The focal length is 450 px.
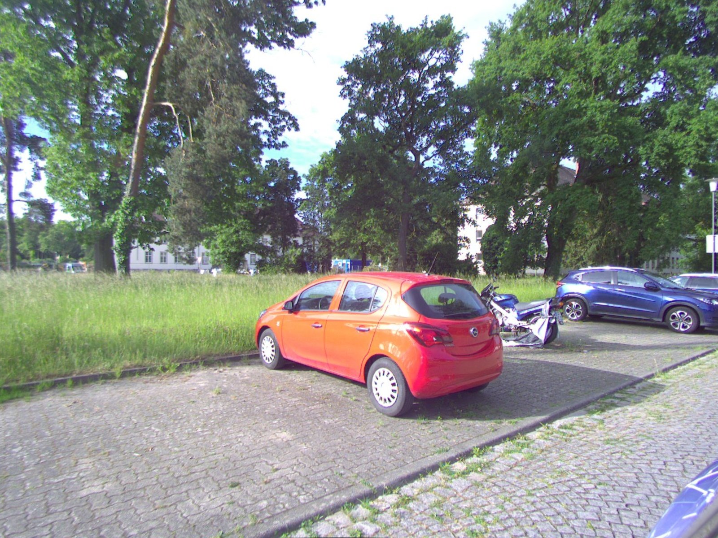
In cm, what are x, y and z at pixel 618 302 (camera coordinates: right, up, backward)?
(714, -89, -1256)

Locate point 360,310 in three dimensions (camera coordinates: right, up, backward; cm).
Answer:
(1, -47, -519)

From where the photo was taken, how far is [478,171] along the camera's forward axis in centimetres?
2761

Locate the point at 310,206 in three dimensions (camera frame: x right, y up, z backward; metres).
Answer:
(-5.85, 7.19, -52.74)

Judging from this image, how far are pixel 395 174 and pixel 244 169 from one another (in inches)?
359

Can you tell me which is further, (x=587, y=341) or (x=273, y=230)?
(x=273, y=230)

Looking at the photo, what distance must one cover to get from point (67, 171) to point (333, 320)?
2467 cm

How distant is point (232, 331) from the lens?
301 inches

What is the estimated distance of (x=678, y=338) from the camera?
10174mm

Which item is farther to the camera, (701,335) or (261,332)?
(701,335)

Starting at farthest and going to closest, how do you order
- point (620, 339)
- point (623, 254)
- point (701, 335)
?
point (623, 254) → point (701, 335) → point (620, 339)

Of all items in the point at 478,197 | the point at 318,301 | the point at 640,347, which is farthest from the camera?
the point at 478,197

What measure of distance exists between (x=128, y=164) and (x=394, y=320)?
2426 centimetres

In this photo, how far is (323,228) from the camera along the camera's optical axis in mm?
51287

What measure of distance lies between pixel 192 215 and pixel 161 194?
453 cm

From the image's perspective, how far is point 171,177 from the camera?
20.3 meters

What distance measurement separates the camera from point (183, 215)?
21.2 metres

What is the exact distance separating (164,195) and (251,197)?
88.8 feet

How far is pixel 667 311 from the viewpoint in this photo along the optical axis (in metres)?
11.8

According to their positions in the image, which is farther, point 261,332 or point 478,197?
point 478,197

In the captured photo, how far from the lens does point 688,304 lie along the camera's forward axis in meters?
11.5

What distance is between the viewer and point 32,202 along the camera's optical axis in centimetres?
3516

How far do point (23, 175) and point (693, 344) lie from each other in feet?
148
